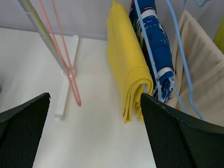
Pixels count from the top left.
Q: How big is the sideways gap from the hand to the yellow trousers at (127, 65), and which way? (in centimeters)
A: right: 6.1
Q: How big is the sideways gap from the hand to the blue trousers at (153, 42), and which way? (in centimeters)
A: right: 11.9
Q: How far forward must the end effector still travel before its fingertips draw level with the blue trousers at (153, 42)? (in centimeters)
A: 17.5
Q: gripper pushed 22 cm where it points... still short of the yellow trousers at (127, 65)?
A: No.
